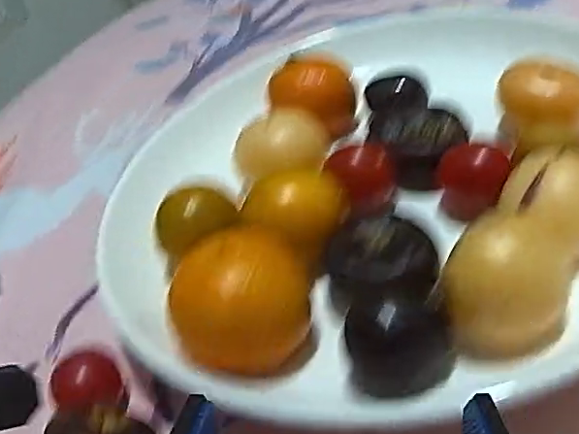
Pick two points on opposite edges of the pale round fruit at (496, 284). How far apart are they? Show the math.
Physical size ~ 3.8 cm
Edges: (441, 275), (568, 297)
Size in the image = sqrt((568 - 441)**2 + (297 - 275)**2) = 129 px
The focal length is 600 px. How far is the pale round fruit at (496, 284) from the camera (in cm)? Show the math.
Distance = focal length * physical size / size in the image = 600 * 3.8 / 129 = 17.7 cm
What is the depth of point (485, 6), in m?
0.408
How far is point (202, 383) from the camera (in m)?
0.167
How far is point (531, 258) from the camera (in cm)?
16.3
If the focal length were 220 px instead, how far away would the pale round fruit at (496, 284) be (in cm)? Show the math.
Distance = focal length * physical size / size in the image = 220 * 3.8 / 129 = 6.5 cm
